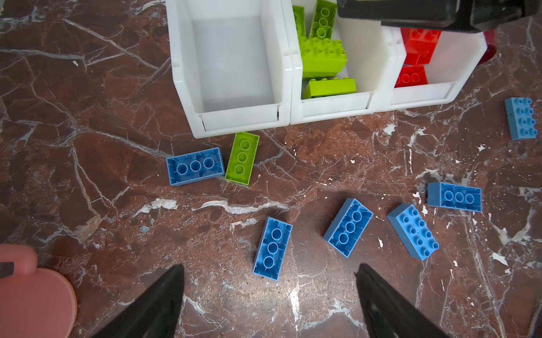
(1) If we want the blue brick at (349, 224) and the lime green lego at (245, 141) less likely to touch, which way should the blue brick at (349, 224) be nudged sideways in the picture, left or right?
Solution: right
(2) If someone pokes the right side of the blue brick at (349, 224) from the camera's perspective, does it slide closer or farther with respect to the lime green lego at (245, 141)?
Solution: closer
(3) Suppose the image is mirrored top-to-bottom; is the lime green lego at (245, 141) then positioned lower in it than the blue brick at (349, 224)?
Solution: yes
(4) Compared with the lime green lego at (245, 141), does the blue lego at (277, 230) have more room between it and the photo's bottom edge?
Solution: no
